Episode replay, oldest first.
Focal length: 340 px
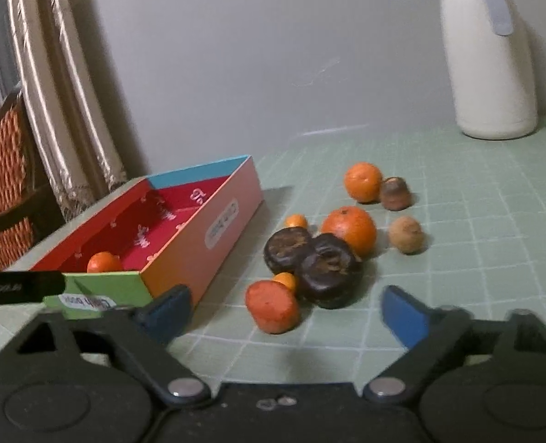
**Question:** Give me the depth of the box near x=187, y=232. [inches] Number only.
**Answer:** 10.3

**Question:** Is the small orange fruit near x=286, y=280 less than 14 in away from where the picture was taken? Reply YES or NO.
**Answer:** YES

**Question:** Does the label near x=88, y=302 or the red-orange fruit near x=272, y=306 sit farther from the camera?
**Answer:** label

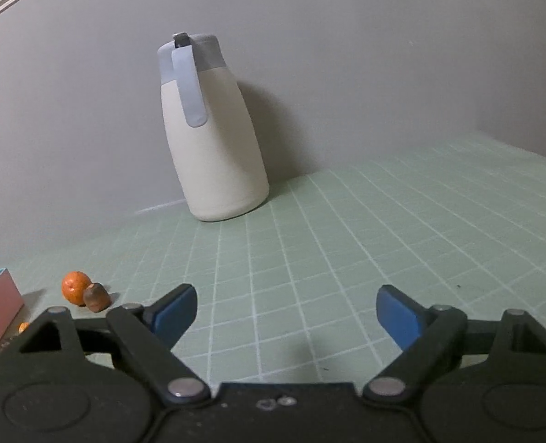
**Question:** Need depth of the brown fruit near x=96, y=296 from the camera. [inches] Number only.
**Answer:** 13.1

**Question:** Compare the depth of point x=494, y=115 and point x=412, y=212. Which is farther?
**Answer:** point x=494, y=115

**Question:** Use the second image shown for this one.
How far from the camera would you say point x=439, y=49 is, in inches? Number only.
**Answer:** 21.2

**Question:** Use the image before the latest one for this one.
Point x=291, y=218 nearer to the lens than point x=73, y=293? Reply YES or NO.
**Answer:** NO

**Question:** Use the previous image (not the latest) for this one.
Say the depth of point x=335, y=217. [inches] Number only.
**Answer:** 10.1

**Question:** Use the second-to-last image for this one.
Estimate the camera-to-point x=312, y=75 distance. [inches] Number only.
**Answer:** 22.6

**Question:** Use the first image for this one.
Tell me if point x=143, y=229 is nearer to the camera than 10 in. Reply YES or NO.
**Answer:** NO

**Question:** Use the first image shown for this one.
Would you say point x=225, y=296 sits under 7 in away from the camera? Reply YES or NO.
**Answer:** NO

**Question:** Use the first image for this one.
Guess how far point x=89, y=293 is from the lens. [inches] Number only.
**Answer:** 9.4

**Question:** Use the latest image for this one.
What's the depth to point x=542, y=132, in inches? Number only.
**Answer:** 23.7

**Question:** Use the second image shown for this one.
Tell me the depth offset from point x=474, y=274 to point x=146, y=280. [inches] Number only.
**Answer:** 5.7

